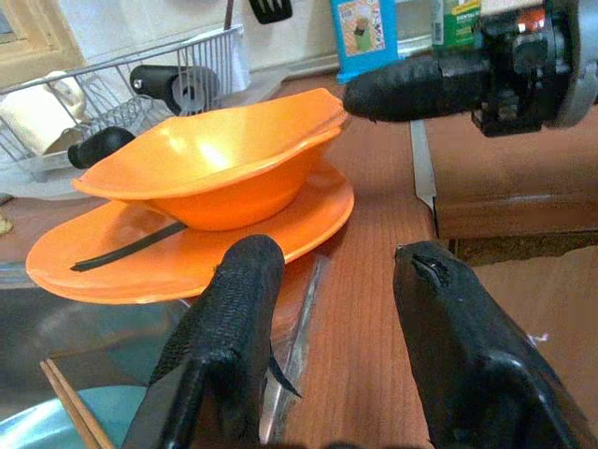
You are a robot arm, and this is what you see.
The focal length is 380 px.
Q: How far apart, point to point, are the point at column 229, row 223 and the point at column 471, row 166 (cm)?
A: Close to 19.7 cm.
Q: Does the gap between the lens and the point at column 366, row 403 exceed 7 cm? (Y/N)
A: Y
Q: What distance is the point at column 74, row 224 from the camera at (cm)?
A: The point at column 74, row 224 sits about 29.7 cm away.
Q: the point at column 125, row 398 or the point at column 229, row 223 nearer to camera
A: The point at column 229, row 223 sits closer.
Q: Which is nearer to the camera, would you say: the point at column 240, row 226 or the point at column 570, row 67?
A: The point at column 570, row 67 is closer.
Q: Give the depth of the point at column 471, row 166 relative to the camera. In cm, please.
A: The point at column 471, row 166 sits about 30.3 cm away.
Q: How far is the point at column 125, row 398 from the point at column 240, row 226 (cm)?
A: 18.5 cm or so.
